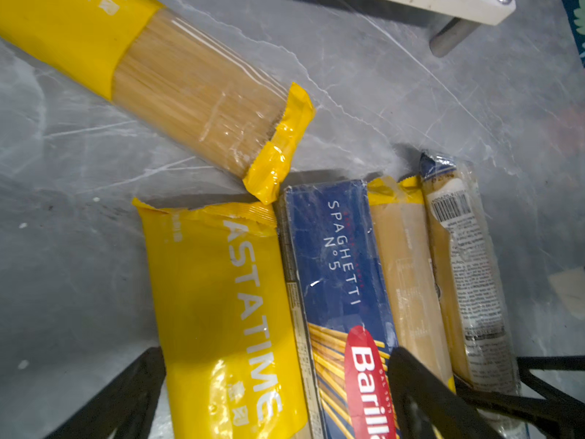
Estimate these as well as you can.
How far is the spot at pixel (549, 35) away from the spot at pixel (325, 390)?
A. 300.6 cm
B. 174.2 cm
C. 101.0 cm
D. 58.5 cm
D.
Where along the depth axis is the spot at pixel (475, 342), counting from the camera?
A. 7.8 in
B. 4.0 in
A.
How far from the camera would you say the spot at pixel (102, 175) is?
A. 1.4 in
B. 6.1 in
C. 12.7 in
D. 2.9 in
B.
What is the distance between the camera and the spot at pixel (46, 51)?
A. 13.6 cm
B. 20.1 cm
A.
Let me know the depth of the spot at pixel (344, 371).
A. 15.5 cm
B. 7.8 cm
A.
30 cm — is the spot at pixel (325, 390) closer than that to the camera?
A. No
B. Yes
B.
